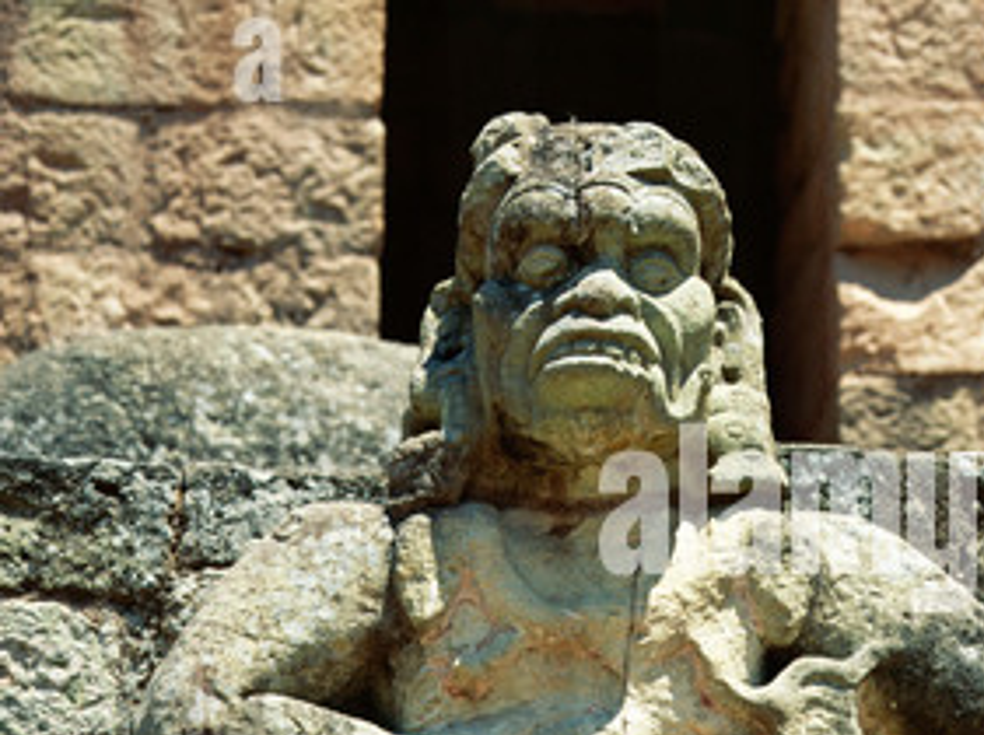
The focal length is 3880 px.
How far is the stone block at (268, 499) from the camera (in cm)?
525.4
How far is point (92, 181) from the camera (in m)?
6.934
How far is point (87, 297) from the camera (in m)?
6.898
